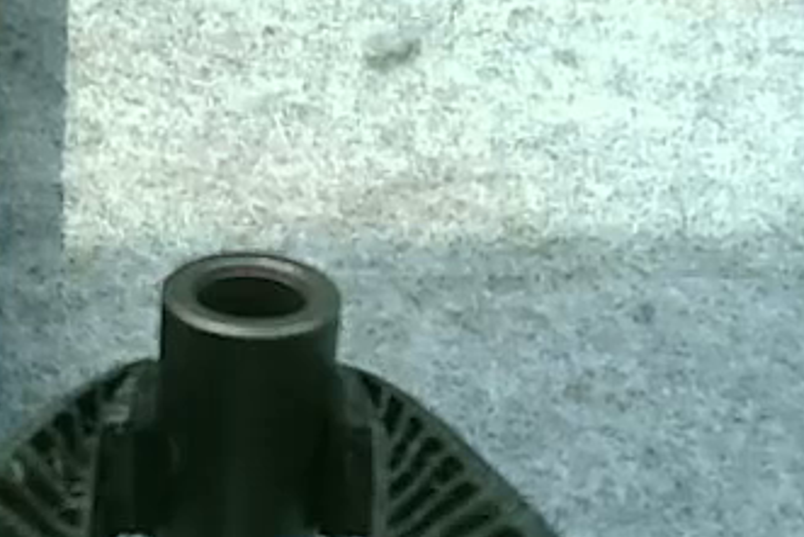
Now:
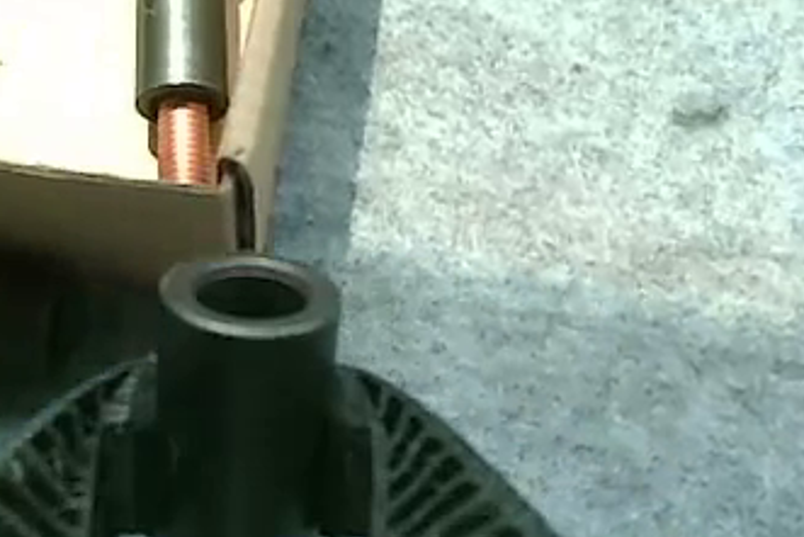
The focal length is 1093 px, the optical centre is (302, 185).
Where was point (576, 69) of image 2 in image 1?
[269, 31]
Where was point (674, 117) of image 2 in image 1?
[366, 62]
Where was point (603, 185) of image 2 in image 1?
[306, 140]
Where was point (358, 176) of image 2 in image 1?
[62, 176]
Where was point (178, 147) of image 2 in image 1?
out of view
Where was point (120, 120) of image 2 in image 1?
out of view
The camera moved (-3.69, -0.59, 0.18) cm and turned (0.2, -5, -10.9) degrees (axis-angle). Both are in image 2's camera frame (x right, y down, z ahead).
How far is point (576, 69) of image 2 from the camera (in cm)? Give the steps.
In image 1: (269, 31)
Lens distortion: small
Corrected for the turn = (269, 31) rotated by (-0.2, 5, 10.9) degrees = (393, 40)
Disparity in x = 393 - 576 = -183 px
Pixels from centre = 393 - 302 = 91 px
Depth = (focal length · move right - pixels from centre · move ahead) / disparity = (1093 · (-3.69) - 91 · 0.18) / (-183) = (-4033.17 - 16.38) / (-183) = -4049.55 / (-183) = 22.1 cm
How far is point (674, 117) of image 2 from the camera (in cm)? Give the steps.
In image 1: (366, 62)
Lens distortion: small
Corrected for the turn = (366, 62) rotated by (-0.2, 5, 10.9) degrees = (484, 88)
Disparity in x = 484 - 674 = -190 px
Pixels from centre = 484 - 302 = 182 px
Depth = (focal length · move right - pixels from centre · move ahead) / disparity = (1093 · (-3.69) - 182 · 0.18) / (-190) = (-4033.17 - 32.76) / (-190) = -4065.93 / (-190) = 21.4 cm
